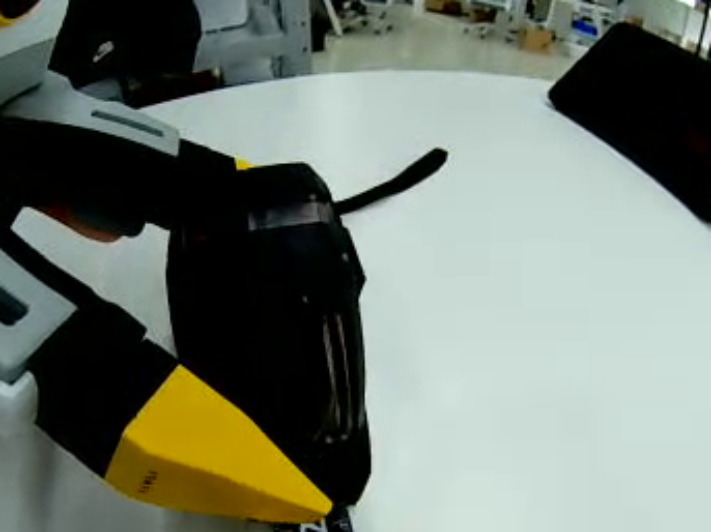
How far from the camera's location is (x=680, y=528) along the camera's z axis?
0.368 feet

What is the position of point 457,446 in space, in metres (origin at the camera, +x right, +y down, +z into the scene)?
(0.036, 0.062, 0.142)

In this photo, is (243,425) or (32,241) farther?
(32,241)

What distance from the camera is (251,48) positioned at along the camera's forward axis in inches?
38.05

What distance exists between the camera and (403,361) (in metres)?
0.167

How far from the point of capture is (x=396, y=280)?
19.8cm

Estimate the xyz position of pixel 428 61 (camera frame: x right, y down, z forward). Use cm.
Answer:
(51.2, -144.1, 280.9)

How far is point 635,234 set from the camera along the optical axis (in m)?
0.236

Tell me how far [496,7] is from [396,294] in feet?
14.210

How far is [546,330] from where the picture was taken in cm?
17.9

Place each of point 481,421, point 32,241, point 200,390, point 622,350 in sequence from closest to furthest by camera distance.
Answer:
point 200,390, point 481,421, point 622,350, point 32,241

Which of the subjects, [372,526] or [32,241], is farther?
[32,241]

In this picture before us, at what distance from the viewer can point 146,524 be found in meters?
0.116

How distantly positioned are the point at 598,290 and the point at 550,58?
384.1cm

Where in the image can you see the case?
(276, 332)

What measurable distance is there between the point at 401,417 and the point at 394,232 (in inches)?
3.96

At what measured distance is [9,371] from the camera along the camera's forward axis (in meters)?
0.064

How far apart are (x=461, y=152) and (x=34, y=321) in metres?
0.268
